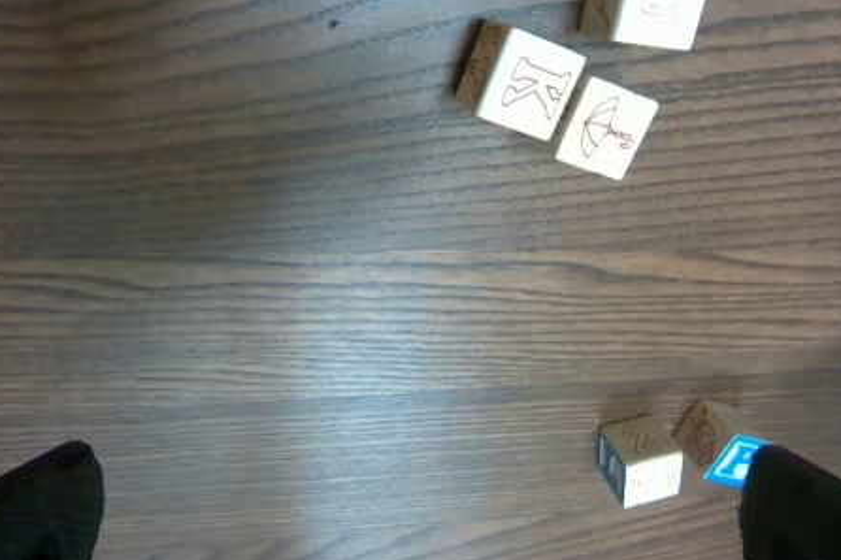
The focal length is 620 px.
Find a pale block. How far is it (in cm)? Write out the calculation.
Pixel: (521, 70)
Endpoints: (501, 124), (536, 36)
Size in pixels = sqrt((536 - 501)^2 + (124 - 36)^2) = 95 px
Actual size ≈ 2.9 cm
Distance from the camera = focal length * actual size / size in pixels = 620 * 2.9 / 95 = 18.9 cm
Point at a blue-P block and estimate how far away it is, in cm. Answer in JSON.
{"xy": [726, 461], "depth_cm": 30.4}
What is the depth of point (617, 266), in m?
0.28
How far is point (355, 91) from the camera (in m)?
0.22
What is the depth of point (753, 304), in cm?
30.4
